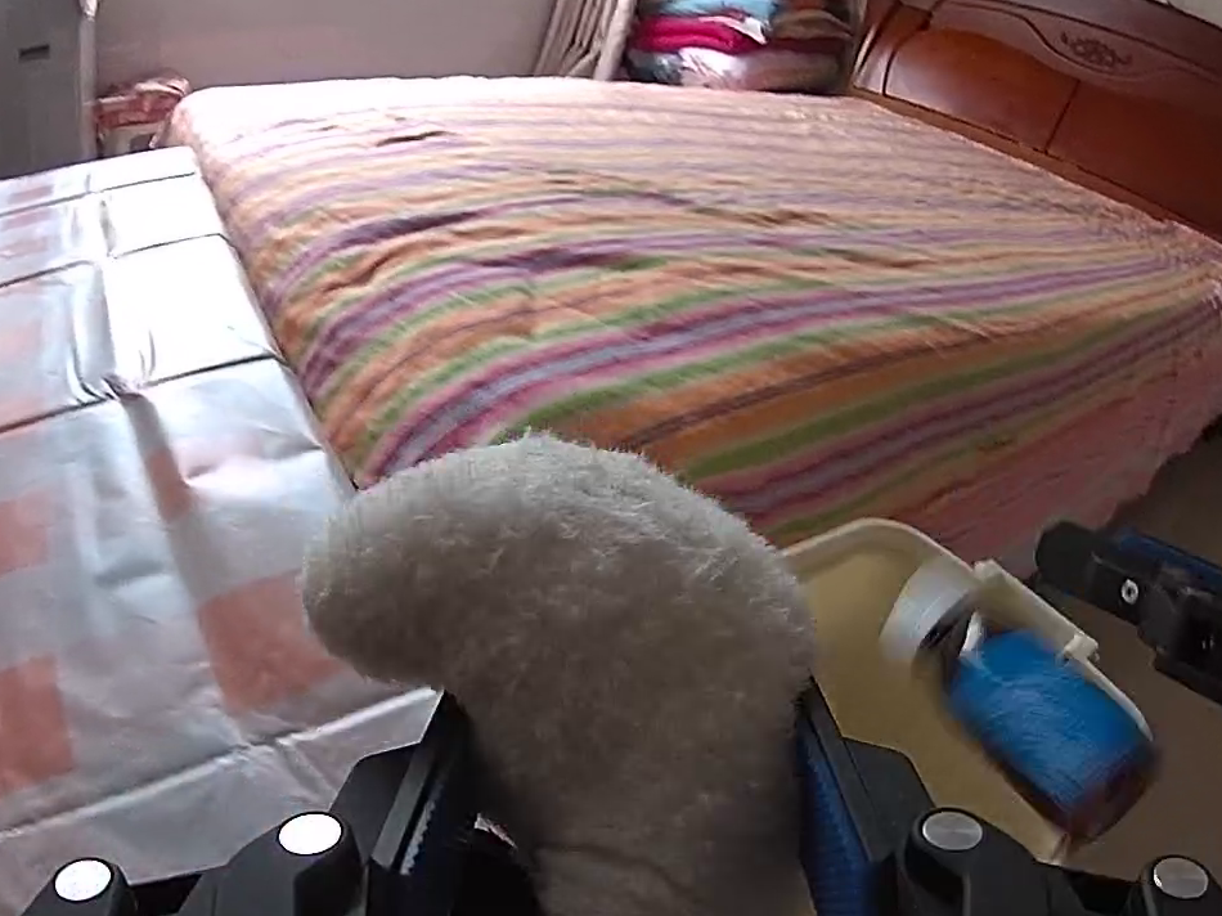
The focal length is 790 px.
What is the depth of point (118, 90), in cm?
180.9
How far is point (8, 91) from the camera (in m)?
1.32
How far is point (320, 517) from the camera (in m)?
0.30
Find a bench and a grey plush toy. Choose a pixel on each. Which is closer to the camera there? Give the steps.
Bench: pixel (28, 485), depth ~ 28.9 cm
Grey plush toy: pixel (582, 742), depth ~ 9.9 cm
Depths: 9.9 < 28.9
Closer: grey plush toy
